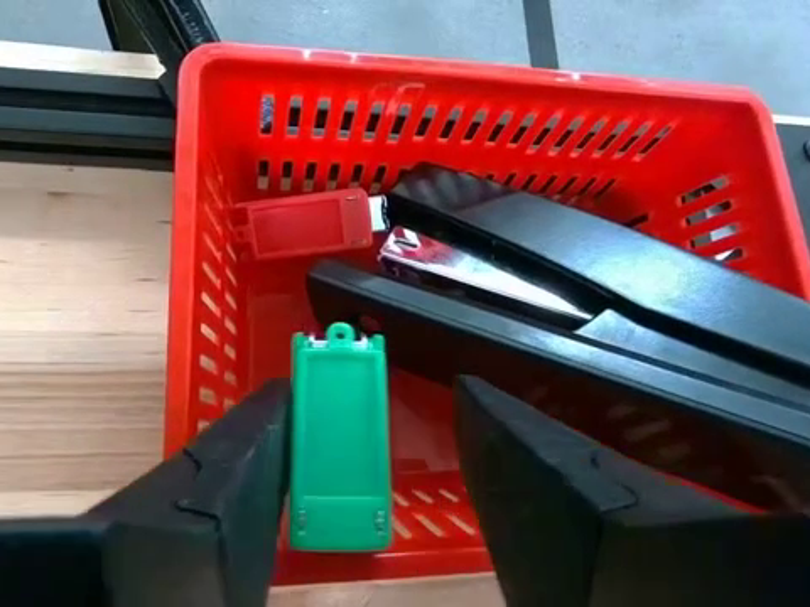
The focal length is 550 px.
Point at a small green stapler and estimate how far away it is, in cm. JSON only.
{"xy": [340, 434], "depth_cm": 9.5}
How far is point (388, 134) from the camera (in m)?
0.141
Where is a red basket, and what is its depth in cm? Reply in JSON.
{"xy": [220, 253], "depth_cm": 13.2}
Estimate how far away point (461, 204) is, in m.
0.133
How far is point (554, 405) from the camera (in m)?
0.121
